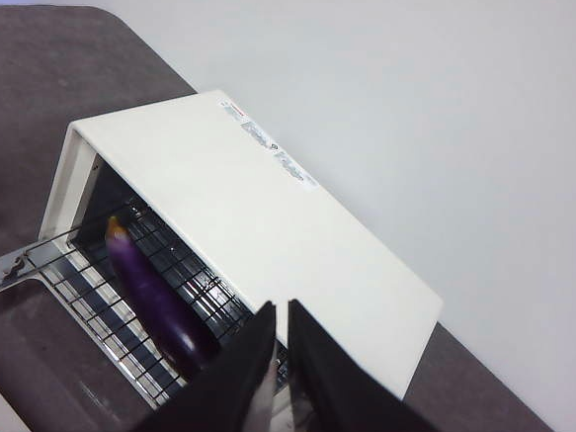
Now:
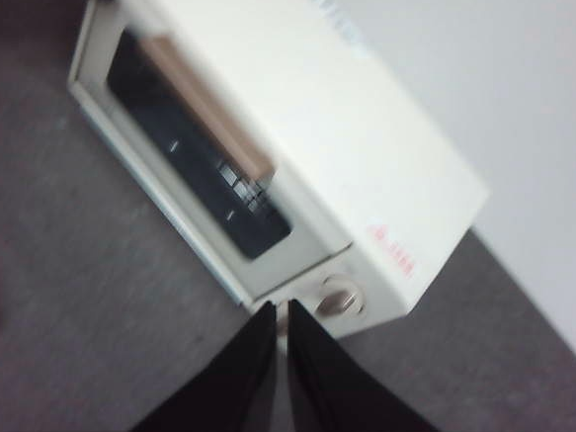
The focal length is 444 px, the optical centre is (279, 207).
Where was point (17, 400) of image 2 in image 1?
out of view
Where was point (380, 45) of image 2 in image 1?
[332, 169]
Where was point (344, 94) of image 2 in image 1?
[297, 232]
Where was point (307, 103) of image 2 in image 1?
[264, 247]
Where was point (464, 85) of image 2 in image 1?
[412, 198]
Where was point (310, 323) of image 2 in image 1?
on the gripper
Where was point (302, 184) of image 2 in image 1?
hidden
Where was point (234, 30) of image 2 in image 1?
[192, 190]
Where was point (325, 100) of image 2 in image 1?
[280, 241]
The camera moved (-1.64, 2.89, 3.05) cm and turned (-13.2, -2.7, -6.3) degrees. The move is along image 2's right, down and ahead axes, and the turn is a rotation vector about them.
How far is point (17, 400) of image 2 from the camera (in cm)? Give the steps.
Same point in image 1: out of view, so can't triangulate
Depth by eye ≈ 34.1 cm
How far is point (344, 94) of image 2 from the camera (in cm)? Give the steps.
Same point in image 1: (297, 232)
Lens distortion: small
With the camera's turn undone = (297, 232) rotated by (13.2, 2.7, 6.3) degrees = (321, 132)
Disparity in y = 132 - 94 = 38 px
Pixels from centre = 132 - 207 = -75 px
Depth = (focal length × move down - pixels from centre × move ahead) / disparity = (444 × 2.89 - (-75) × 3.05) / 38 = (1283.16 - (-228.75)) / 38 = 1511.91 / 38 = 39.8 cm
